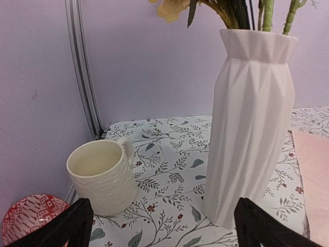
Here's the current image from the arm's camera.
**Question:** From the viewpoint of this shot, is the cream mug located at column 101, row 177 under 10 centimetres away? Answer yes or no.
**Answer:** no

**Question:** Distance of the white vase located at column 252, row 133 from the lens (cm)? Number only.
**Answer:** 13.0

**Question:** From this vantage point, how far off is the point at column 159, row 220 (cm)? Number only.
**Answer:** 23.0

